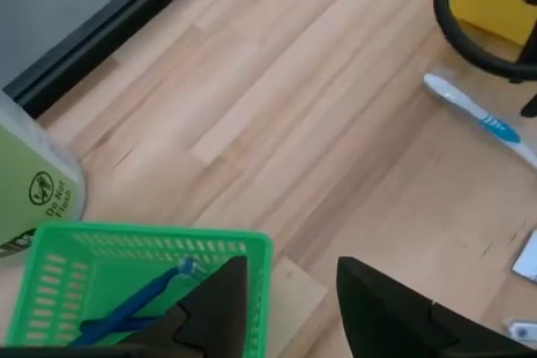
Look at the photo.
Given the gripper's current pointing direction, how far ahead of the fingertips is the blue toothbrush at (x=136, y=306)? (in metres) 0.116 m.
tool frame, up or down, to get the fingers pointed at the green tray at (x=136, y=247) To aim directly at the green tray at (x=136, y=247), the end effector must shift, in its own frame, down.
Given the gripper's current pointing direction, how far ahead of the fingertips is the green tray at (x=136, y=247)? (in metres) 0.133 m.
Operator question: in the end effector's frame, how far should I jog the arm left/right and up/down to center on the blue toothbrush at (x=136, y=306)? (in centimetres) It's 9.3 cm to the left and 9.0 cm down in the gripper's frame.
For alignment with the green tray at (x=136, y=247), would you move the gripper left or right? Left, that's it.
